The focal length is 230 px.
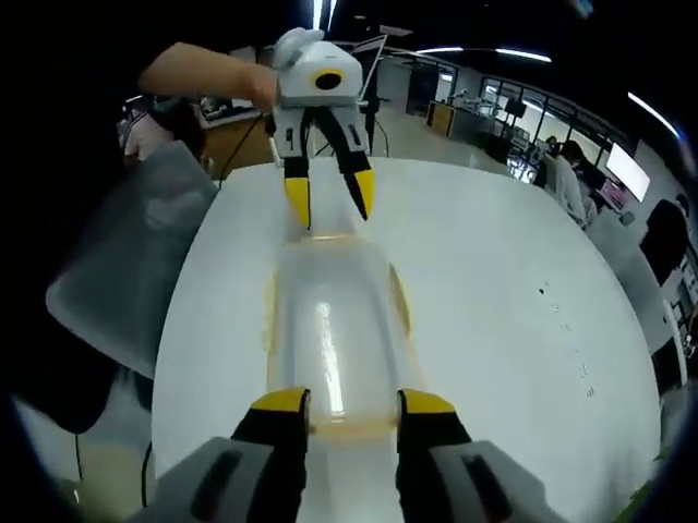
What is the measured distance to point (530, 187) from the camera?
25.57 inches

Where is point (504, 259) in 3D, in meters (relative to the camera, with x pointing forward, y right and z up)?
(0.344, 0.275, 0.036)

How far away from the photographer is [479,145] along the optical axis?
3592 millimetres

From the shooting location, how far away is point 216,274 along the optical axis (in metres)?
0.284

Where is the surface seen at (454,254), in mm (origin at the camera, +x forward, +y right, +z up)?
(339, 165, 40)

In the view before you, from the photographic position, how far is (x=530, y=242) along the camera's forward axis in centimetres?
39.3

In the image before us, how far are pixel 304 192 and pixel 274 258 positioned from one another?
14.1 cm

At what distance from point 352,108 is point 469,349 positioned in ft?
0.990

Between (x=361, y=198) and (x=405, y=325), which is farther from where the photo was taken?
(x=405, y=325)

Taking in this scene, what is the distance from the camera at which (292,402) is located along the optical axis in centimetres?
9.2

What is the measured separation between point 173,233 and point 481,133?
5134mm

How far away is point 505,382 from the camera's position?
20.7 cm

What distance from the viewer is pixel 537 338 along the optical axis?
245 millimetres

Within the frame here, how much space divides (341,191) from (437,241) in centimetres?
21.3

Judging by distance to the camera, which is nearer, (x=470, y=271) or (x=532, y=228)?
(x=470, y=271)

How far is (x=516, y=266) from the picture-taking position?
336mm

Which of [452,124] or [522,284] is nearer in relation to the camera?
[522,284]
